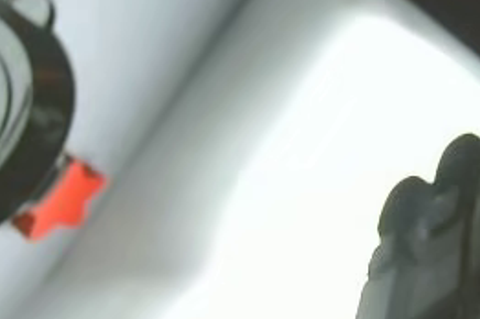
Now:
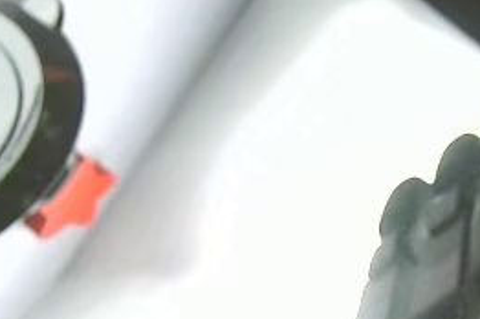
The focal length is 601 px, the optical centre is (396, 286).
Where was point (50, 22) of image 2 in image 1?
[40, 22]
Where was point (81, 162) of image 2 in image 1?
[70, 163]
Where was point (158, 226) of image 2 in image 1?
[148, 228]
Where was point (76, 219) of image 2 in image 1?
[64, 220]
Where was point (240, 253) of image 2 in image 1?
[231, 257]
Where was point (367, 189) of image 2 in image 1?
[359, 194]
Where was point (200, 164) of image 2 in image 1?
[192, 166]
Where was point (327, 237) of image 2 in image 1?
[318, 242]
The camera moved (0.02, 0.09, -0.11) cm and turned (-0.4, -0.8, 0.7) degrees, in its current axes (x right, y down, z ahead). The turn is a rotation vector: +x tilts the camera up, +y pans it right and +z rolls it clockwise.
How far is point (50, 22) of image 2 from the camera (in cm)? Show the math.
Match in image 1: (40, 22)
Lens distortion: small
Corrected for the turn = (40, 22) rotated by (0.4, 0.8, -0.7) degrees = (47, 23)
Disparity in x = 47 - 50 = -3 px, too small to triangulate
Estimated depth ≈ 27.9 cm
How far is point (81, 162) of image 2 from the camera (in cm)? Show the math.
Match in image 1: (70, 163)
Lens distortion: small
Corrected for the turn = (70, 163) rotated by (0.4, 0.8, -0.7) degrees = (79, 163)
Disparity in x = 79 - 81 = -2 px, too small to triangulate
Estimated depth ≈ 37.8 cm
